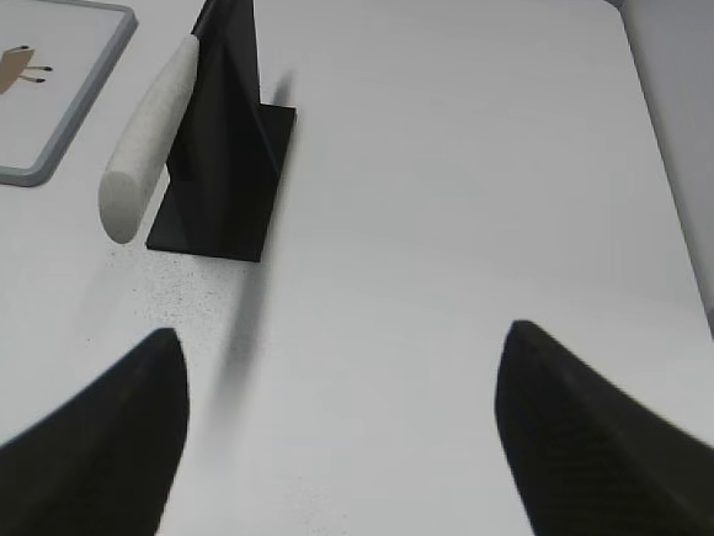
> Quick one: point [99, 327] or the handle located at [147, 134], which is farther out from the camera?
Point [99, 327].
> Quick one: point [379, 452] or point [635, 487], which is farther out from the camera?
Point [379, 452].
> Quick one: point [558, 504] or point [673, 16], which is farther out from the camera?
Point [673, 16].
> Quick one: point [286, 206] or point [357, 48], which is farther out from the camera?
Point [357, 48].
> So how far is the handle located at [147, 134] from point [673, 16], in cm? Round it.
~47 centimeters.
